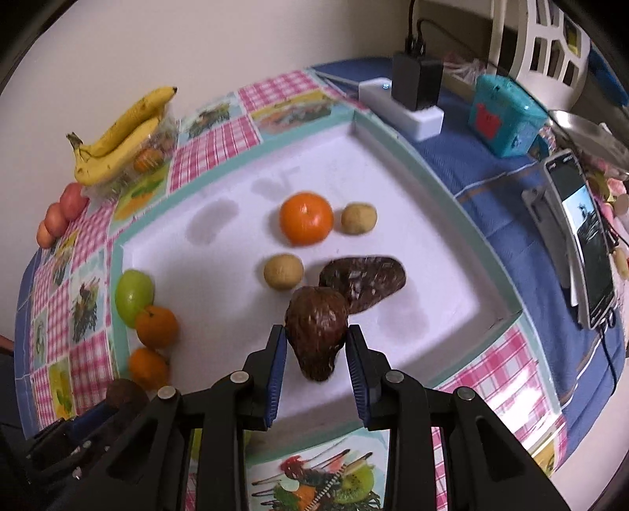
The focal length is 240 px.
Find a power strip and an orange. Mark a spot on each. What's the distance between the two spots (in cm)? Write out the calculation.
Power strip: at (420, 125), depth ≈ 20.3 cm
Orange: at (306, 217), depth ≈ 15.6 cm
Gap in the image plane ≈ 16.7 cm
Depth gap = 20.3 − 15.6 = 4.7 cm
Distance = √(gap in the image plane² + depth gap²) = √(16.7² + 4.7²) = 17.3 cm
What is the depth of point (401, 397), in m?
0.069
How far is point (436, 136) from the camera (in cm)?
21.6
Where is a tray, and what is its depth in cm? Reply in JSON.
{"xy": [204, 245], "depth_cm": 19.9}
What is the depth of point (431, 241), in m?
0.167
